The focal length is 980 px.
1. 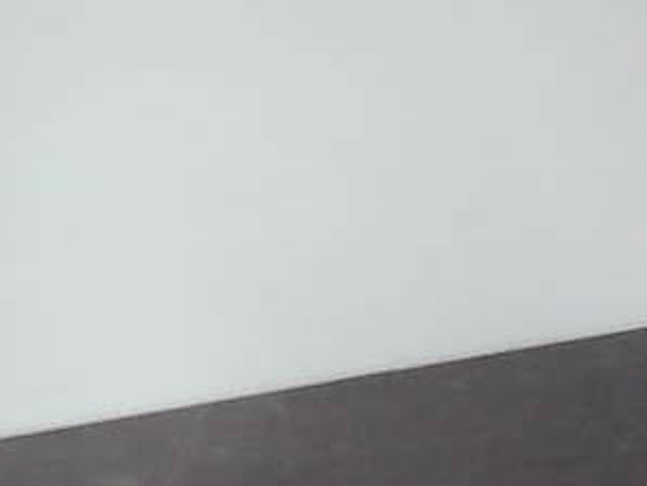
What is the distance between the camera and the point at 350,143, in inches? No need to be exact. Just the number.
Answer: 29
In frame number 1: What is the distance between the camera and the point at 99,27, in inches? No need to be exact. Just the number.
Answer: 28
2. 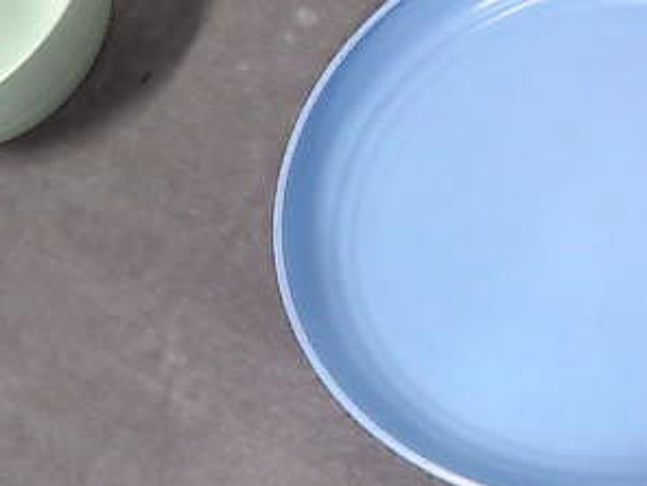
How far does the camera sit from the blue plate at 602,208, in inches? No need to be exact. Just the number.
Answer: 13
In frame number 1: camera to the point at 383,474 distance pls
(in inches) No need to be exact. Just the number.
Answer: 25
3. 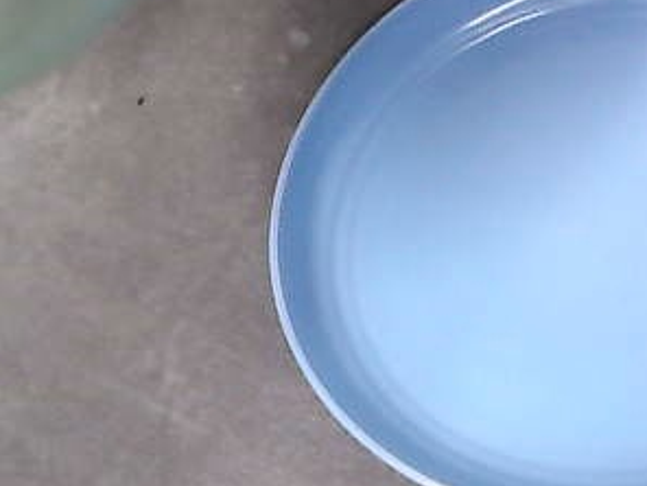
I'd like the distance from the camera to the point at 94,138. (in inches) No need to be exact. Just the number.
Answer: 16
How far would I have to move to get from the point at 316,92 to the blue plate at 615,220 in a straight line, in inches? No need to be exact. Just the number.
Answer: 5
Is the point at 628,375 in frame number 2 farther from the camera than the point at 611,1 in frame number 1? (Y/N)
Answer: N
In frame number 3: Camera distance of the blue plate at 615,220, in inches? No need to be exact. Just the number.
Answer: 13
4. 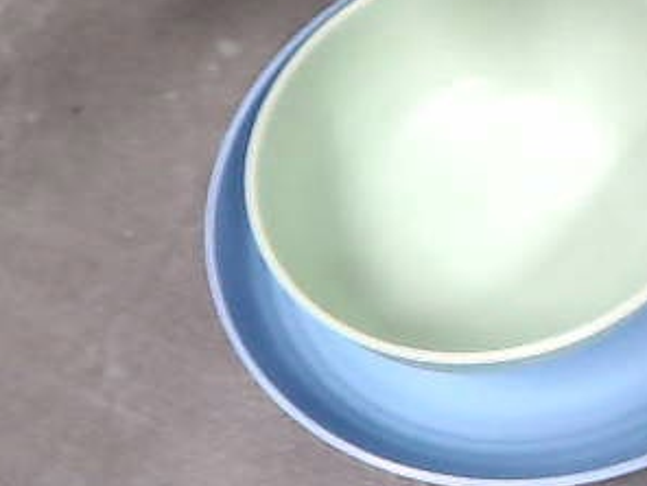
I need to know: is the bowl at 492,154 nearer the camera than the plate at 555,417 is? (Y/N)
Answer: N
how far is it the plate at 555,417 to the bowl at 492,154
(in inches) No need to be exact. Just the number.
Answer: 4
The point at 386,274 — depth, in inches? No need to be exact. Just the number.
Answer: 14
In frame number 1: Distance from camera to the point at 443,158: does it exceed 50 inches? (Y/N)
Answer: N
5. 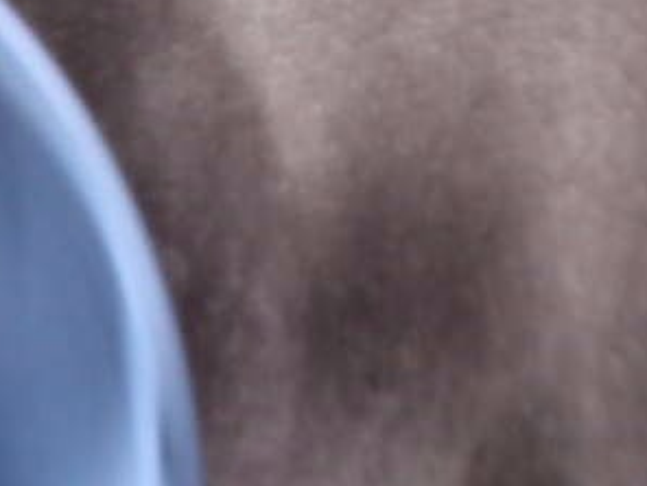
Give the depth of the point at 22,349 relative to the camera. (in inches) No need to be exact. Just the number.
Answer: 6
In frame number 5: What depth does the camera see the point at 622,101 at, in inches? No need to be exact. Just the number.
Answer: 5
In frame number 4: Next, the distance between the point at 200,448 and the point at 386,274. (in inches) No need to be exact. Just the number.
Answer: 3
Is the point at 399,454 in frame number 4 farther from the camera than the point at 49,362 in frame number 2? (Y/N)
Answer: N
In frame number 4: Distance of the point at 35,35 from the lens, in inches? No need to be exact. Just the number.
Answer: 17
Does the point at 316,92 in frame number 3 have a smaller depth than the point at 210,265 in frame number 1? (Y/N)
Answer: Y
